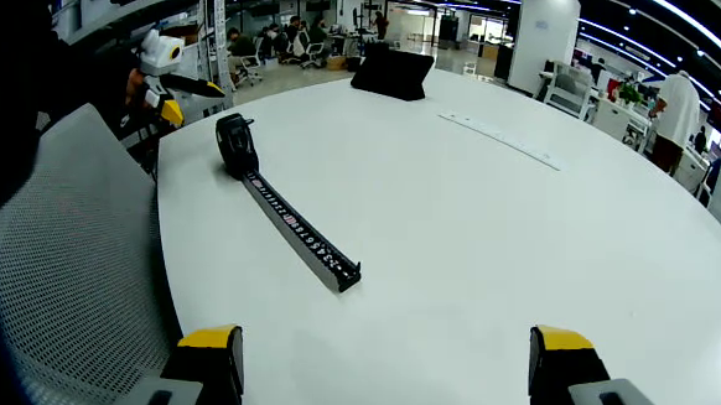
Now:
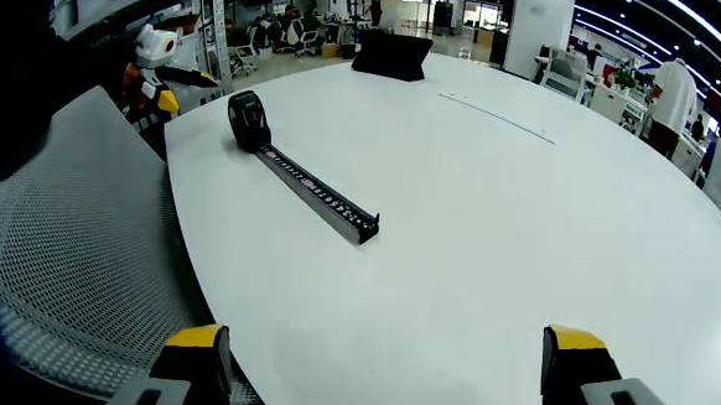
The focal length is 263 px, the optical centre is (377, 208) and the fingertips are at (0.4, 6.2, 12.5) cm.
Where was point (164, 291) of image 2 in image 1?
[143, 328]
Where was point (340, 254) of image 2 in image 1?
[319, 302]
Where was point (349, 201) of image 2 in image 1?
[331, 244]
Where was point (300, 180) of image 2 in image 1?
[282, 215]
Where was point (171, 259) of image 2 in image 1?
[153, 292]
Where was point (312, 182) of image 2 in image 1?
[295, 219]
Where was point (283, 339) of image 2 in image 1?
[266, 378]
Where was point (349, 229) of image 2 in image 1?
[329, 276]
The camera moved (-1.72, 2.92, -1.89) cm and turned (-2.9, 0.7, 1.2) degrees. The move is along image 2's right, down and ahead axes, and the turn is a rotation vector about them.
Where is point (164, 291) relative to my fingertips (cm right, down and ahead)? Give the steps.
In image 1: (143, 328)
Lens distortion: too large to triangulate
Depth ≈ 17.3 cm
Right of the camera ≈ -19.5 cm
Down from the camera ≈ 7.7 cm
From the fingertips = (right, down, depth) - fingertips = (-19.5, 7.7, 17.3) - (0.4, 6.2, 12.5) = (-19.9, 1.5, 4.8) cm
Between the fingers? no
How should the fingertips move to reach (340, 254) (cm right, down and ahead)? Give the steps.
In image 1: (319, 302)
Lens distortion: too large to triangulate
Depth ≈ 23.2 cm
Right of the camera = (x - centre x) · depth / focal length = (340 - 377) · 23.2 / 263 = -3.3 cm
Down from the camera = (y - centre y) · depth / focal length = (254 - 208) · 23.2 / 263 = 4.1 cm
From the fingertips = (right, down, depth) - fingertips = (-3.3, 4.1, 23.2) - (0.4, 6.2, 12.5) = (-3.7, -2.1, 10.7) cm
Between the fingers? no
